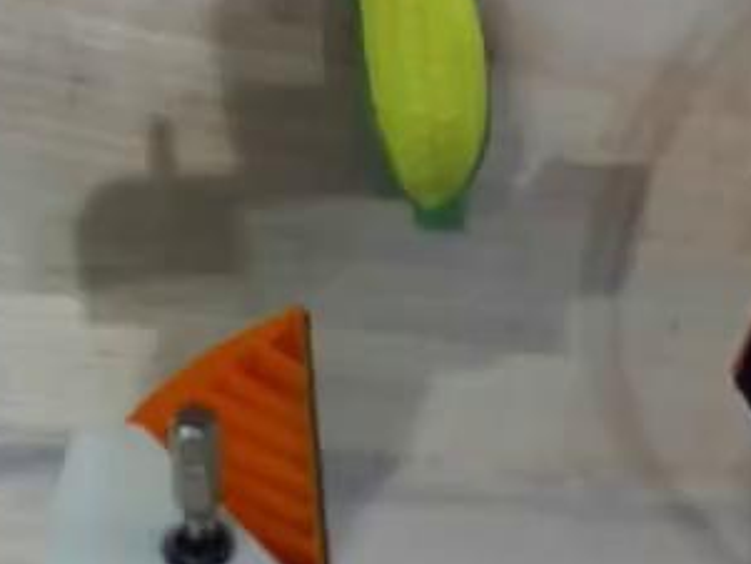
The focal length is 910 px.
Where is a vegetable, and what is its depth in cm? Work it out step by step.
Location: (422, 51)
Endpoints: (362, 67), (485, 50)
Size in pixels = √((485 − 362)² + (67 − 50)²) = 124 px
True size ≈ 3.7 cm
Distance from the camera = focal length × true size / size in pixels = 910 × 3.7 / 124 = 27.2 cm
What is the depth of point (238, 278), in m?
0.297
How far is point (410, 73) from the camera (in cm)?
26.4
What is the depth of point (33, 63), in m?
0.266
